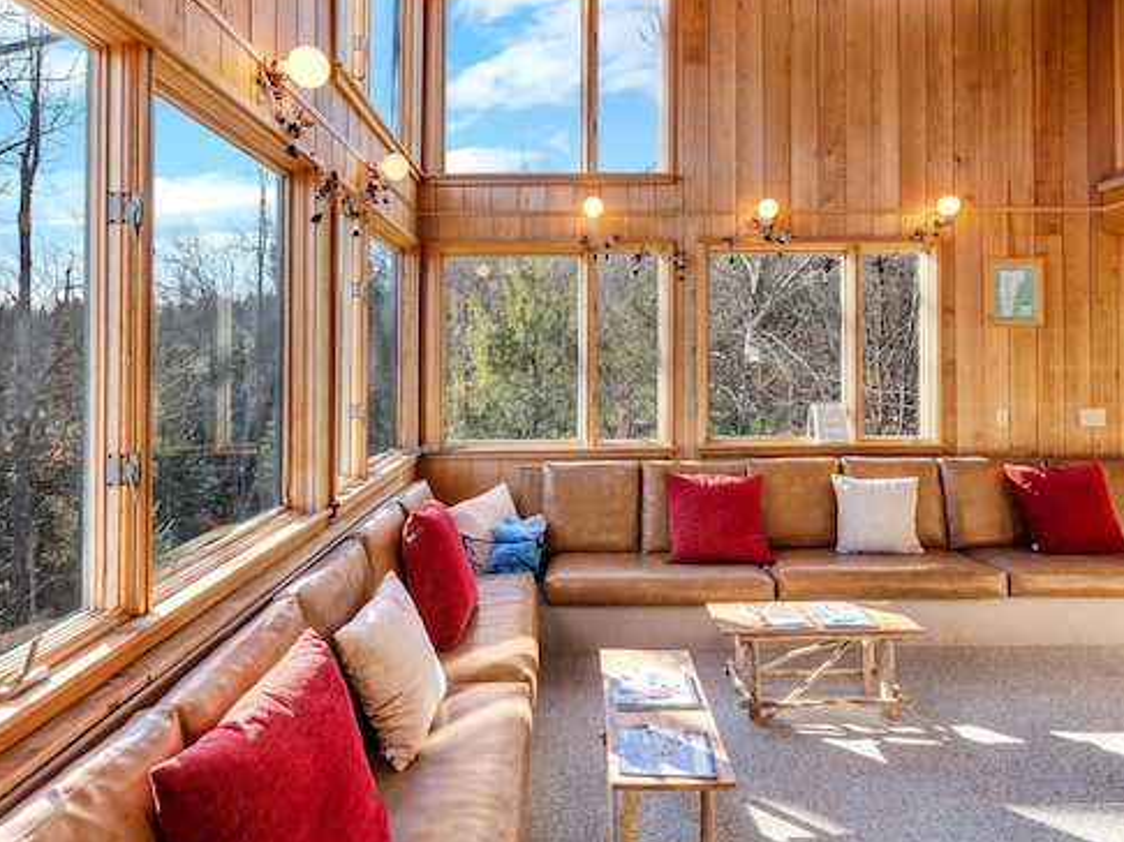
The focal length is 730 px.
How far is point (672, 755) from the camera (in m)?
1.946
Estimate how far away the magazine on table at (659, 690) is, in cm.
228.5
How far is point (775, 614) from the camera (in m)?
3.043
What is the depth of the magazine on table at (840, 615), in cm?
302.1
